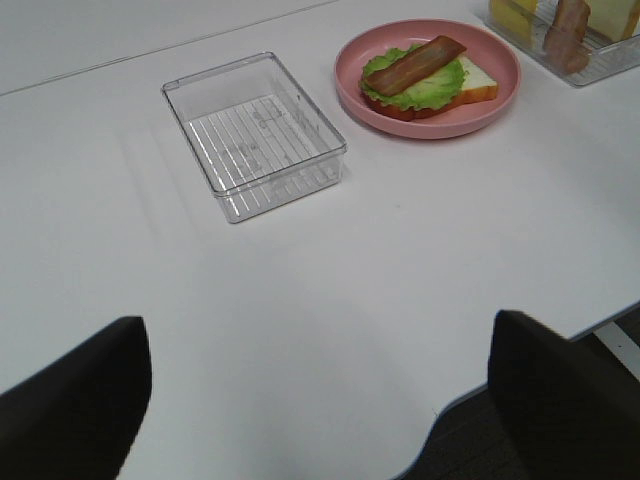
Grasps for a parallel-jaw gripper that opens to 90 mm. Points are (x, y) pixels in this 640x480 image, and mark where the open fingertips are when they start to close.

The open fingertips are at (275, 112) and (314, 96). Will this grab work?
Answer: Yes

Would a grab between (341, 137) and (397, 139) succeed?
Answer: No

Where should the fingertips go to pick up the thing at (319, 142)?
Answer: [[281, 120], [315, 97]]

